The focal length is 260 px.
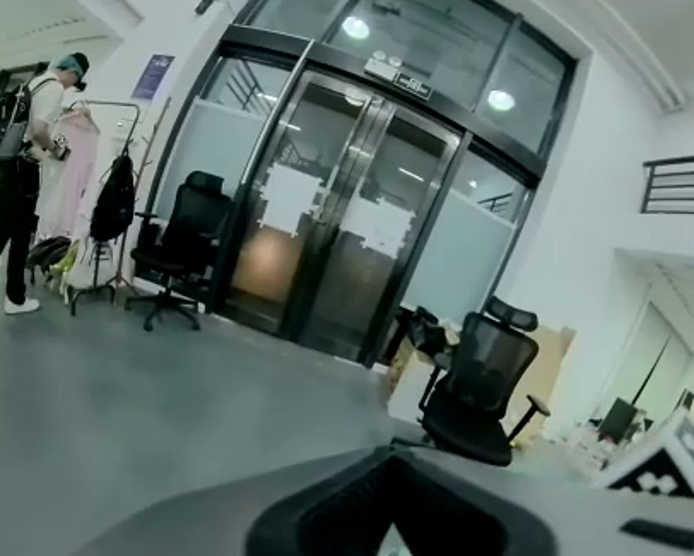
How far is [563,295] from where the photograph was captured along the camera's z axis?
2025mm

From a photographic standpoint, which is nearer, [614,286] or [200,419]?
[200,419]

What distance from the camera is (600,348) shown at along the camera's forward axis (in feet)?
6.769

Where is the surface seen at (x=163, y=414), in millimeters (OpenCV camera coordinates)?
(-938, 625, 1066)

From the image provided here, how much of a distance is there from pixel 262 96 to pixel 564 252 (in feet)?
10.459

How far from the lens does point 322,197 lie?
2.278 metres

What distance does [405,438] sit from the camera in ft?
4.884

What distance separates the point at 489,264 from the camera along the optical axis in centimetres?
240.5

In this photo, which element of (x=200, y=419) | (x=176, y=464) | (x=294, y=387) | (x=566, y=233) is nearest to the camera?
(x=176, y=464)

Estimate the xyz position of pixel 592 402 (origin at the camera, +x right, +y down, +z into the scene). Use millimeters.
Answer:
(3116, 1519, 2133)

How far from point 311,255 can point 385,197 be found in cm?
82.7

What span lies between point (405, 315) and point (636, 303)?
9.908ft

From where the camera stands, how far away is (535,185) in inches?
88.88

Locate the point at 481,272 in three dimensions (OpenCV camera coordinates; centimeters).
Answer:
(135.6, -8.5, 241.4)

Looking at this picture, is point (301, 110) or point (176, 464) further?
point (301, 110)

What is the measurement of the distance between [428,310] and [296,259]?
1.340 m

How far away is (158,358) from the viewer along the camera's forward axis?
1.453m

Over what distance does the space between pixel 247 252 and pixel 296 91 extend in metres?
1.501

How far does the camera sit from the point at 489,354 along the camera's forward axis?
1343 mm

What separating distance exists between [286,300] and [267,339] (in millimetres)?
393

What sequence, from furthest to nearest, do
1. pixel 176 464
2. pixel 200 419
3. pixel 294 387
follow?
pixel 294 387 → pixel 200 419 → pixel 176 464

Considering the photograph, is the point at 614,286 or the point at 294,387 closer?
the point at 294,387

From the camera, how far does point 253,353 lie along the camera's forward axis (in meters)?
1.987
